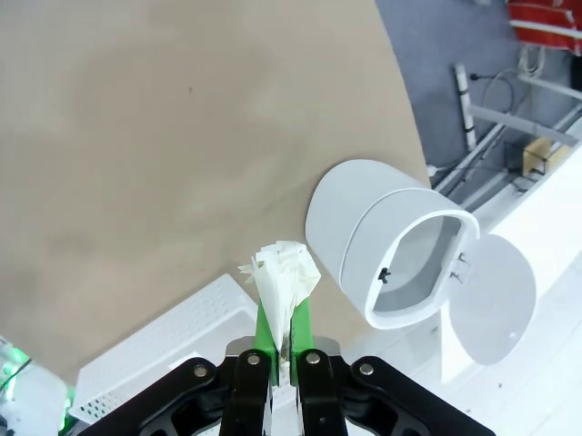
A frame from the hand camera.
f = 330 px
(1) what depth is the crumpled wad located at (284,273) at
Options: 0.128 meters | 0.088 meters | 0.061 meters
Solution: 0.128 meters
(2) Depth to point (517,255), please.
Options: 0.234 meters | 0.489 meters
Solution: 0.234 meters
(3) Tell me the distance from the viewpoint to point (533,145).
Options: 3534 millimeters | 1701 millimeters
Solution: 1701 millimeters
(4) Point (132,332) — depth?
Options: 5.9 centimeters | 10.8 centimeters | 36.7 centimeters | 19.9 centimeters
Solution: 36.7 centimeters
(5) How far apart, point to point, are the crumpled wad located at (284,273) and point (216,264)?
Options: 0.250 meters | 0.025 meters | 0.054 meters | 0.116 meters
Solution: 0.250 meters
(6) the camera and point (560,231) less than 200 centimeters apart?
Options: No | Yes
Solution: Yes
